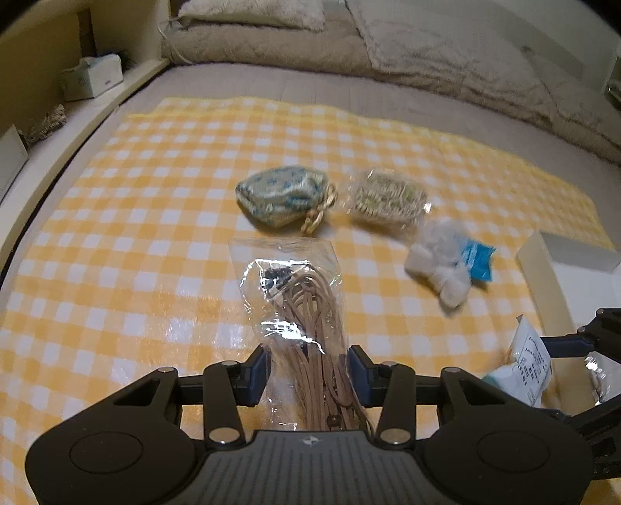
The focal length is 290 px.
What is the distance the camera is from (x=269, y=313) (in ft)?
0.549

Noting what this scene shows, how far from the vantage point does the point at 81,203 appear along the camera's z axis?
0.249 meters

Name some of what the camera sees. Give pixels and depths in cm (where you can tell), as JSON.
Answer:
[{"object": "blue-green drawstring pouch", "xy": [283, 194], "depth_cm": 24.1}, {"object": "blue packet", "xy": [479, 260], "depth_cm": 26.9}, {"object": "tissue box", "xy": [93, 78]}, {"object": "white open box", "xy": [543, 272], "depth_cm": 24.5}, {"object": "yellow checked cloth", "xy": [117, 249], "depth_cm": 22.7}]

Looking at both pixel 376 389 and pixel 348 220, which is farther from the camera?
pixel 348 220

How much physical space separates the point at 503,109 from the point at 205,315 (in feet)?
3.150

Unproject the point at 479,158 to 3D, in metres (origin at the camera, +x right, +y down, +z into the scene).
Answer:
(0.302, -0.222, 0.417)

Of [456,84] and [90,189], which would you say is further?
[456,84]

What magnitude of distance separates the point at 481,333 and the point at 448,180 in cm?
23.7

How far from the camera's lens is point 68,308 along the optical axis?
185 mm

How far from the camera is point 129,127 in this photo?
0.339m

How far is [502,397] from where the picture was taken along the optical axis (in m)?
0.071

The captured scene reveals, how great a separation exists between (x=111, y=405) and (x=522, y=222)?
0.484 m

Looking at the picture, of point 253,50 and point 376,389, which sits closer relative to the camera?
point 376,389

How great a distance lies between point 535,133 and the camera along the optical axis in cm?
59.9

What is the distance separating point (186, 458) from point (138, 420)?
0.80 inches

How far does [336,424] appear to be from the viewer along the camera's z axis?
13.8 centimetres

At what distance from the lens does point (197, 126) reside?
35.7 cm

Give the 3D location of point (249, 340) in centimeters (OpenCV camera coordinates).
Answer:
(-4.4, 4.1, 20.5)
